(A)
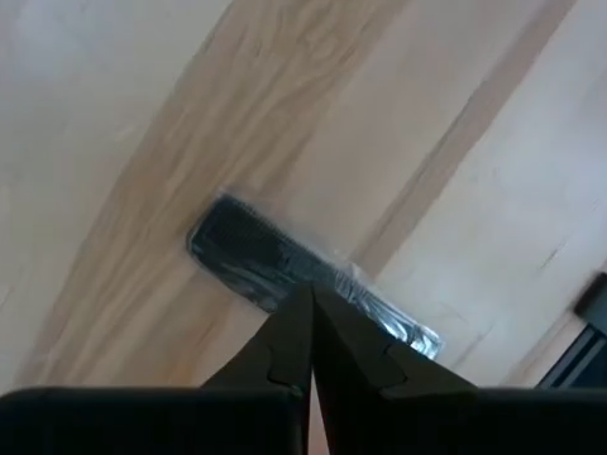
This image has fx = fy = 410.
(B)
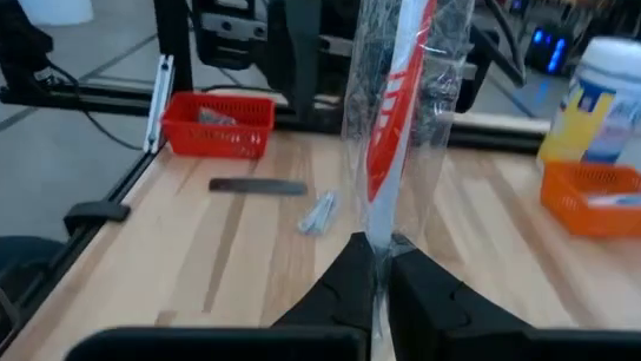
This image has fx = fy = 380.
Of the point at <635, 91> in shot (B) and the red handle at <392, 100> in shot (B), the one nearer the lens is the red handle at <392, 100> in shot (B).
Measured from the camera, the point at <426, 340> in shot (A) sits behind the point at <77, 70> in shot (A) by 7.4 cm.
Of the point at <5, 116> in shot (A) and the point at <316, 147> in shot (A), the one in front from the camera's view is the point at <5, 116> in shot (A).
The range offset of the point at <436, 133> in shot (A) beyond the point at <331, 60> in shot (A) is 2.1 cm.
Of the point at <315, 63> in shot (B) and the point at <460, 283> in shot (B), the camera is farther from the point at <315, 63> in shot (B).
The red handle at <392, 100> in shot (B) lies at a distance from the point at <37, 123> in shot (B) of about 269.3 cm.
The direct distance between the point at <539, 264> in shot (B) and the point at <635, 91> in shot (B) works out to 28.9 cm.
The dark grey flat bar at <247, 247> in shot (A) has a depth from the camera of 14.9 cm.
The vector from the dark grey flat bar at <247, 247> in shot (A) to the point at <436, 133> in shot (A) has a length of 8.5 cm.
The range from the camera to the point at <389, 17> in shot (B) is 8.7 cm.
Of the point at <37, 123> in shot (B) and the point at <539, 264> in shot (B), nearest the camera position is the point at <539, 264> in shot (B).
